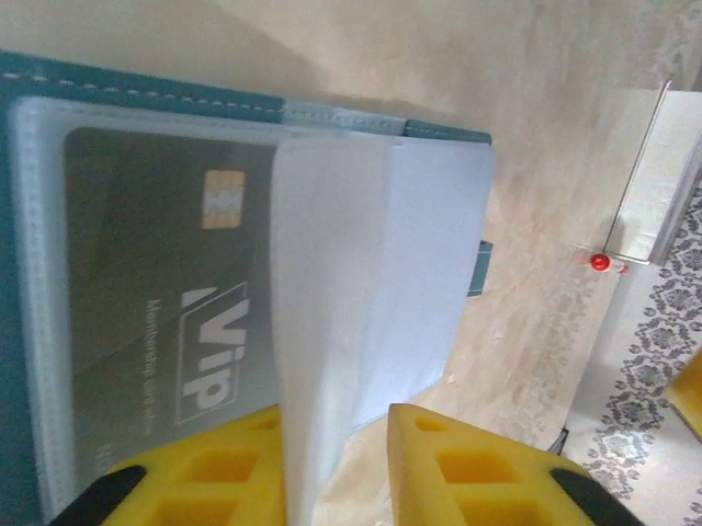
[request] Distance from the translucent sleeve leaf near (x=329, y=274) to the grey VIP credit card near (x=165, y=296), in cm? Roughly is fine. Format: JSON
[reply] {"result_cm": 4}
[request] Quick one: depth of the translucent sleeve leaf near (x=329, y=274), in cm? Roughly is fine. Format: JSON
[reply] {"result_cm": 11}
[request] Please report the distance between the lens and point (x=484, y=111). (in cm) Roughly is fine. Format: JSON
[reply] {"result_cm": 16}
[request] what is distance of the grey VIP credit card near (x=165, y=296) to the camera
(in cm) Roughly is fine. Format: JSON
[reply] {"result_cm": 8}
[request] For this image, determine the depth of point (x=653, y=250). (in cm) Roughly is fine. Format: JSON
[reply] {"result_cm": 42}
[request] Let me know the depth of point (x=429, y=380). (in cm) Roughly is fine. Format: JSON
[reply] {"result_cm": 18}
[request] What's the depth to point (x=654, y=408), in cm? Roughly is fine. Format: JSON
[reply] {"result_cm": 62}
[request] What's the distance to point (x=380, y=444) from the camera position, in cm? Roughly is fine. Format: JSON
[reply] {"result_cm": 18}
